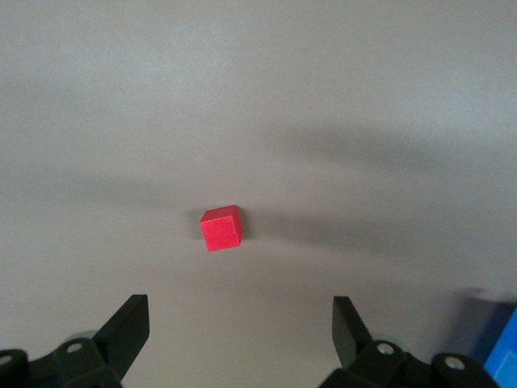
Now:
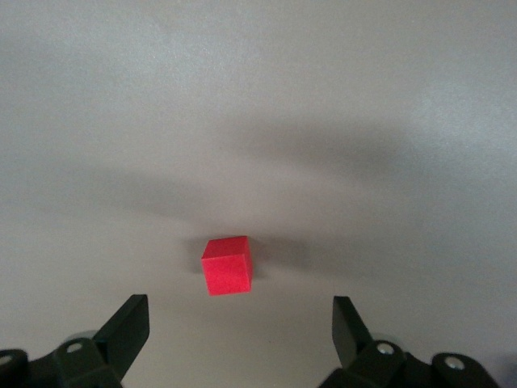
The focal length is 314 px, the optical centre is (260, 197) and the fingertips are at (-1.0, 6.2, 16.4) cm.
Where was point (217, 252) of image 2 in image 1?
[212, 217]
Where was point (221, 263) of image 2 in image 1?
[216, 224]
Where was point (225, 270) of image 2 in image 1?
[219, 230]
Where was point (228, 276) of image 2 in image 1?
[221, 234]
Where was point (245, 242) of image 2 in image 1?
[235, 209]
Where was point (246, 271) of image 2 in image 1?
[235, 229]
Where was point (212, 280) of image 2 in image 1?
[209, 238]
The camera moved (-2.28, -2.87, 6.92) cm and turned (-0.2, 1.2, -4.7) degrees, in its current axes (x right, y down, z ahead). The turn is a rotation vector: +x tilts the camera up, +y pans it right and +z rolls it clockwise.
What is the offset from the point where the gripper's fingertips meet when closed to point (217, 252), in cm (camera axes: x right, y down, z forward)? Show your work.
In image 1: (212, 217)
Lens distortion: small
With the camera's turn undone = (212, 217) rotated by (0.2, -1.2, 4.7) degrees = (204, 212)
Shift in y = 212 − 252 = -40 px
Pixels from centre = 212 − 197 = 15 px
Depth = (focal length × move down − pixels from centre × move ahead) / shift = (314 × (-2.87) − 15 × 6.92) / (-40) = (-901.18 − 103.8) / (-40) = -1004.98 / (-40) = 25.1 cm
Right of the camera = (x − centre x) × depth / focal length = (217 − 260) × 25.1 / 314 = -3.4 cm
Down from the camera = (y − centre y) × depth / focal length = (252 − 197) × 25.1 / 314 = 4.4 cm
Offset = (right, down, depth) − fingertips = (-3.4, 4.4, 25.1) − (-1.0, 6.2, 16.4) = (-2.4, -1.8, 8.7) cm
If I closed now, would that point be between the fingertips? no
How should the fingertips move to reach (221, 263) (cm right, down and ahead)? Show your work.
In image 1: (216, 224)
Lens distortion: small
With the camera's turn undone = (216, 224) rotated by (0.2, -1.2, 4.7) degrees = (207, 219)
Shift in y = 219 − 263 = -44 px
Pixels from centre = 219 − 197 = 22 px
Depth = (focal length × move down − pixels from centre × move ahead) / shift = (314 × (-2.87) − 22 × 6.92) / (-44) = (-901.18 − 152.24) / (-44) = -1053.42 / (-44) = 23.9 cm
Right of the camera = (x − centre x) × depth / focal length = (221 − 260) × 23.9 / 314 = -3.0 cm
Down from the camera = (y − centre y) × depth / focal length = (263 − 197) × 23.9 / 314 = 5.0 cm
Offset = (right, down, depth) − fingertips = (-3.0, 5.0, 23.9) − (-1.0, 6.2, 16.4) = (-2.0, -1.2, 7.5) cm
If I closed now, would that point be between the fingertips? no
